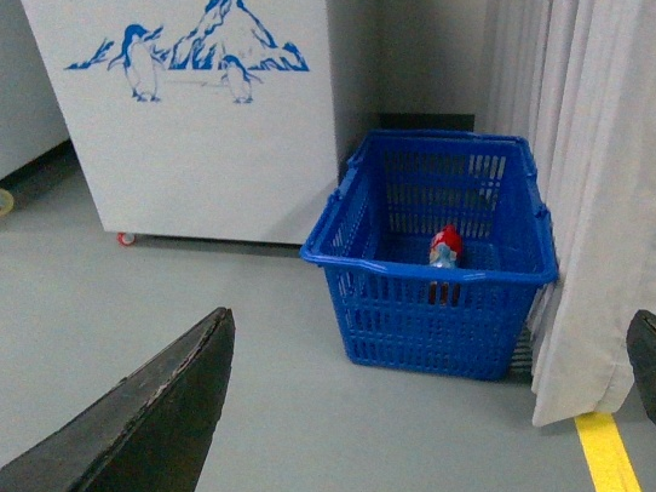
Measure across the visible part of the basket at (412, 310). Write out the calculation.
True span: about 31.4 cm
Edge pixels: (308, 237), (557, 265)
Span in the image = sqrt((557 - 308)^2 + (265 - 237)^2) = 251 px
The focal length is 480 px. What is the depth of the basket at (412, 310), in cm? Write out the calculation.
Distance = focal length * true span / span in the image = 480 * 31.4 / 251 = 60.0 cm
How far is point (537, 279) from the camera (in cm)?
55.6
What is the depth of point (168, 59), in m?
0.73
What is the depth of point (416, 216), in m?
0.97
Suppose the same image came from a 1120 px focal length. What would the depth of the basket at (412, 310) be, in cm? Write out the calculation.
Distance = focal length * true span / span in the image = 1120 * 31.4 / 251 = 140.1 cm
